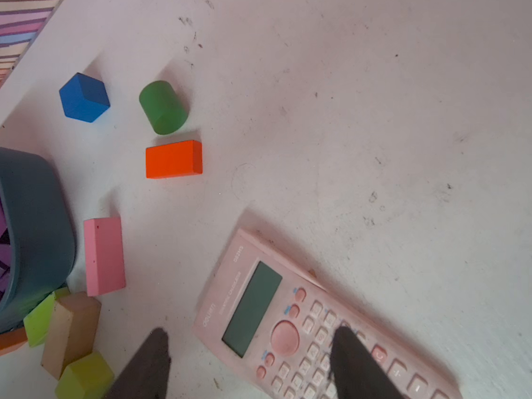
> Along the approach direction, how far must the gripper still advance to reach the pink bar at pixel (104, 261)? Answer in mm. No need to be exact.
Something like 152 millimetres.
> Along the approach direction, how far must the gripper still advance to reach the pink calculator? Answer in mm. No need to be exact.
Something like 86 millimetres.
> Along the approach direction, how far must the gripper still advance to reach the blue block? Answer in mm. No need to be exact.
Something like 230 millimetres.
> aligned with the pink calculator within 40 millimetres? Yes or no?
no
> Left of the end effector or right of it, where's the blue block?
It's left for the blue block.
